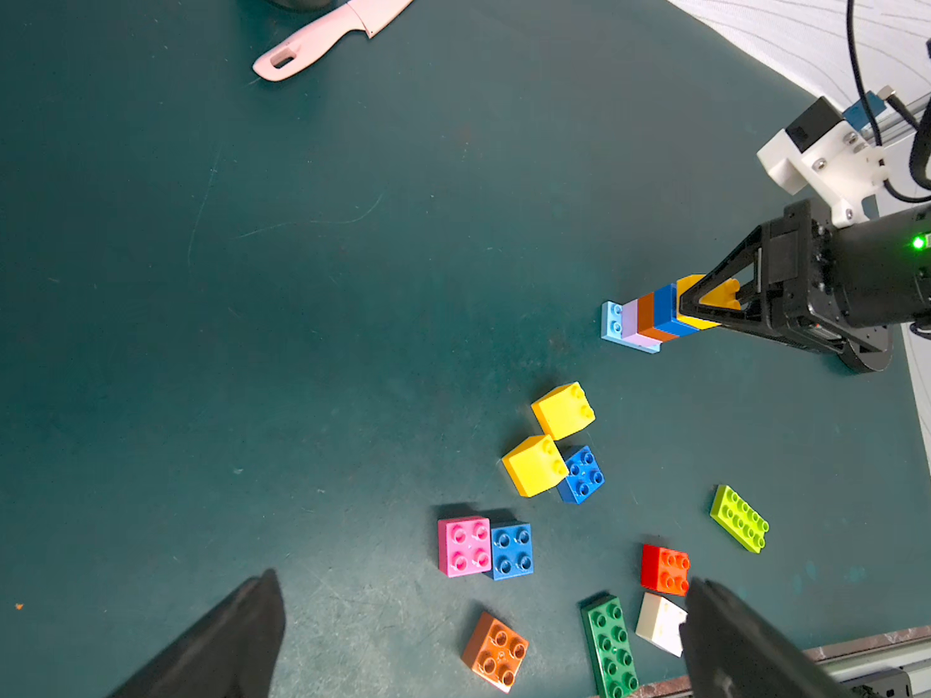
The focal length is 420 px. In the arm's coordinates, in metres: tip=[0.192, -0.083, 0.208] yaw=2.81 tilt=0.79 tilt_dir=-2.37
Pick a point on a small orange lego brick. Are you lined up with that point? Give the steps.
Small orange lego brick: at (497, 649)
Spot straight below the gripper: (355, 519)
Offset right in the picture ~ 0.092 m
Offset up in the picture ~ -0.078 m
Picture right, in the arm's axes = (cos(yaw), sin(yaw)) = (cos(2.81), sin(2.81)) = (-0.946, 0.326)
Picture up, in the arm's axes = (-sin(yaw), cos(yaw)) = (-0.326, -0.946)
Move = offset right * picture right + offset up * picture up = 0.092 * (-0.946, 0.326) + (-0.078) * (-0.326, -0.946) = (-0.062, 0.104) m
Target = tip + move = (0.192, -0.083) + (-0.062, 0.104) = (0.130, 0.021) m
Length of the move = sqrt((-0.062)**2 + 0.104**2) = 0.121 m
Lined up (within 0.02 m)? 0.121 >= 0.02, so no
